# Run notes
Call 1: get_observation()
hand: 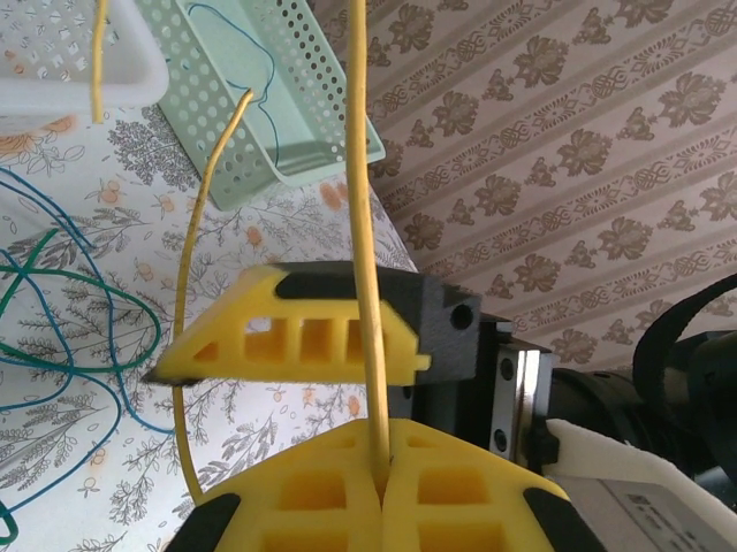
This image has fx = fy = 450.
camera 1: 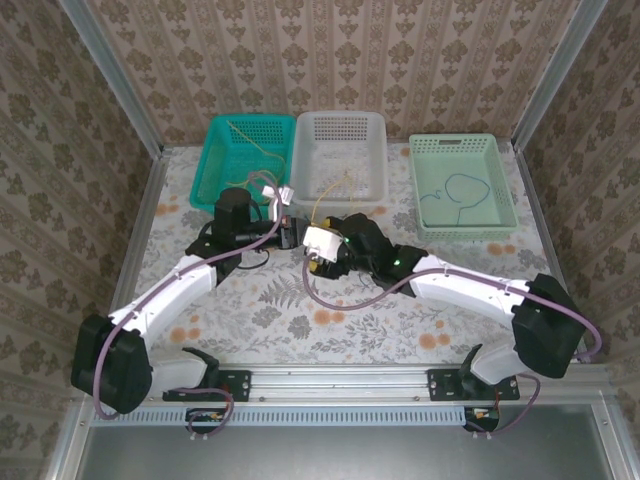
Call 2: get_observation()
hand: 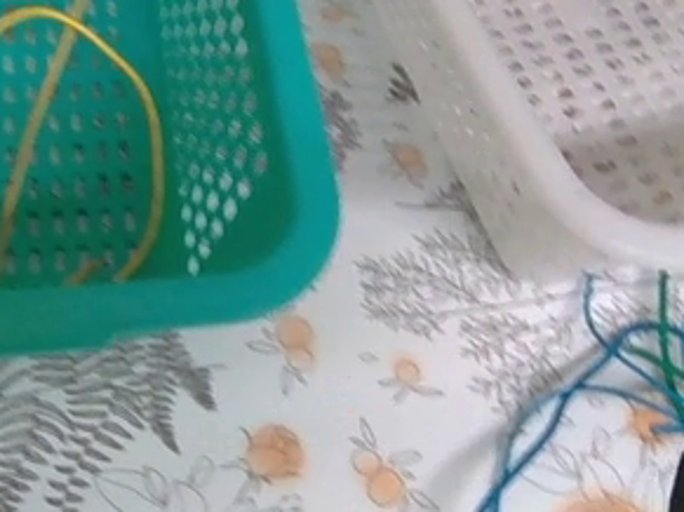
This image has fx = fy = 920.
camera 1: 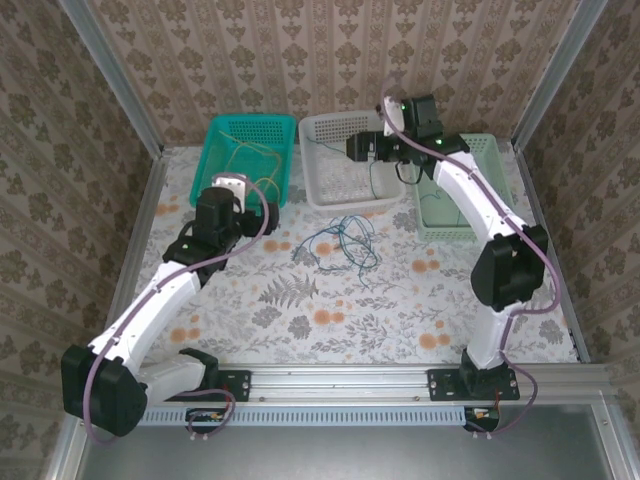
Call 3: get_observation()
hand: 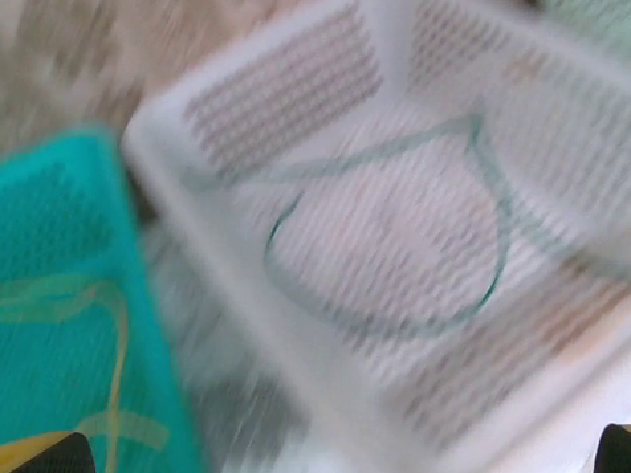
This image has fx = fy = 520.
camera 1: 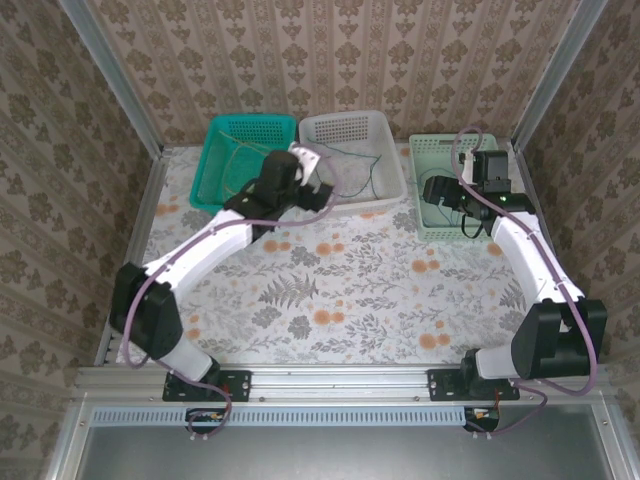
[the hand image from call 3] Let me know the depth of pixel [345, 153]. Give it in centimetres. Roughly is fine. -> approximately 45 cm
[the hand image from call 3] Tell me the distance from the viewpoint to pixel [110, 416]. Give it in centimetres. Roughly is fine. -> approximately 36 cm
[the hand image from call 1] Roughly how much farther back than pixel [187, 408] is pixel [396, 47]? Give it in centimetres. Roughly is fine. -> approximately 36 cm
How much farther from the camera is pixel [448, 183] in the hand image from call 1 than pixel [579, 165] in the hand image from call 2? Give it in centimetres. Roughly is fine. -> 32 cm
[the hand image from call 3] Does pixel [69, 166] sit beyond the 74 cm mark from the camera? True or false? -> false
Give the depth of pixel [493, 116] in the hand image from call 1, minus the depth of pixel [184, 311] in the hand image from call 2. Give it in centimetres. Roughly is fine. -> 44 cm
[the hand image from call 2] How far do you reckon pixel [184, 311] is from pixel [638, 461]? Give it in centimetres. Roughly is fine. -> approximately 20 cm
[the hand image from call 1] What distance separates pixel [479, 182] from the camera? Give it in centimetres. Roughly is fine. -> approximately 70 cm
